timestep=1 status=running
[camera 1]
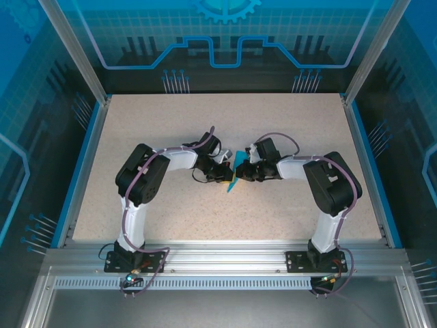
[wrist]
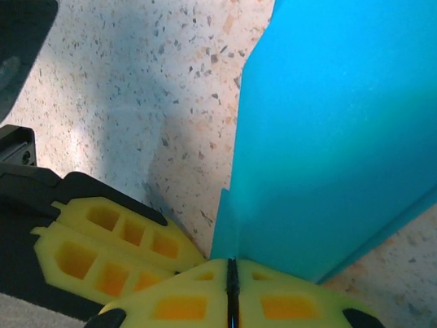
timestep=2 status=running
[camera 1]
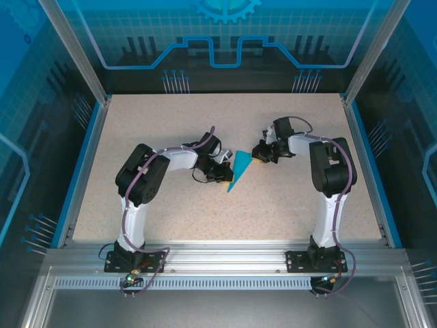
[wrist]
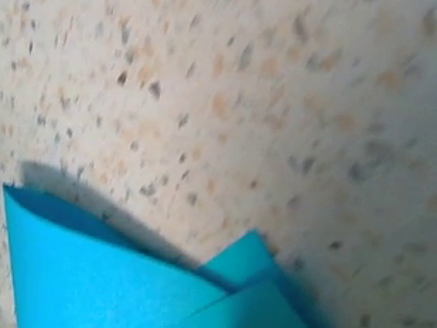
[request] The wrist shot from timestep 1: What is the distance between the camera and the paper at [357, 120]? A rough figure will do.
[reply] 7 cm
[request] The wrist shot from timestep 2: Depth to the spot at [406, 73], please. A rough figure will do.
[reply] 6 cm
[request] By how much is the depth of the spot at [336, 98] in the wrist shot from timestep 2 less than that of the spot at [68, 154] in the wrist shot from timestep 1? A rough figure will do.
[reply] 13 cm
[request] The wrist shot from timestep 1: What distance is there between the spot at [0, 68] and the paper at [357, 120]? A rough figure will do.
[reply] 9 cm
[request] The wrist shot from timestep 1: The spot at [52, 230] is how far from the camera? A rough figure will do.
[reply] 9 cm
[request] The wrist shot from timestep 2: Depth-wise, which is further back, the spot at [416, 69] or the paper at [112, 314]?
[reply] the paper at [112, 314]
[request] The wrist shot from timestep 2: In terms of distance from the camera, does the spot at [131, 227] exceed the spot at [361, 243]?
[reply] yes
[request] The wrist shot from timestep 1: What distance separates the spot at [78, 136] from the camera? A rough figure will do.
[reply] 19 cm
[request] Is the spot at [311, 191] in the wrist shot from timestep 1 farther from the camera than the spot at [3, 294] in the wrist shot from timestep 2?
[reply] no
